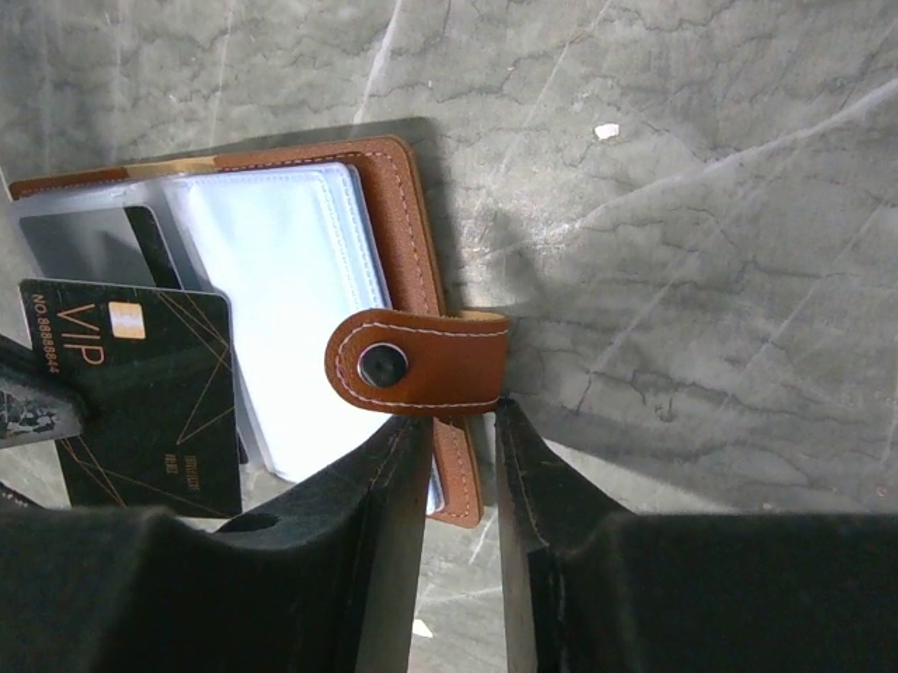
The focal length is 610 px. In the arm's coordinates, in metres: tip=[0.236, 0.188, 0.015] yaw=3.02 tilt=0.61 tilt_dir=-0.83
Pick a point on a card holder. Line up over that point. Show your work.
Card holder: at (446, 389)
Going straight down, the gripper lands at: (476, 395)
Offset right in the picture ~ 0.004 m
Offset up in the picture ~ 0.015 m
Picture right, in the arm's axes = (cos(yaw), sin(yaw)) = (cos(3.02), sin(3.02)) = (-0.993, 0.121)
Picture up, in the arm's axes = (-sin(yaw), cos(yaw)) = (-0.121, -0.993)
Move = offset right * picture right + offset up * picture up = 0.004 * (-0.993, 0.121) + 0.015 * (-0.121, -0.993) = (-0.006, -0.014) m
Target = tip + move = (0.236, 0.188) + (-0.006, -0.014) = (0.230, 0.174) m
Length of the move = sqrt((-0.006)**2 + (-0.014)**2) = 0.015 m
Lined up before the move (within 0.02 m)? 0.015 < 0.02, so yes
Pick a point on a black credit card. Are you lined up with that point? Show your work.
Black credit card: at (133, 342)
Going straight down, the gripper lands at: (476, 395)
Offset right in the picture ~ -0.100 m
Offset up in the picture ~ 0.002 m
Picture right, in the arm's axes = (cos(yaw), sin(yaw)) = (cos(3.02), sin(3.02)) = (-0.993, 0.121)
Picture up, in the arm's axes = (-sin(yaw), cos(yaw)) = (-0.121, -0.993)
Move = offset right * picture right + offset up * picture up = -0.100 * (-0.993, 0.121) + 0.002 * (-0.121, -0.993) = (0.099, -0.014) m
Target = tip + move = (0.236, 0.188) + (0.099, -0.014) = (0.335, 0.174) m
Length of the move = sqrt(0.099**2 + (-0.014)**2) = 0.100 m
Lined up (within 0.02 m)? 0.100 >= 0.02, so no
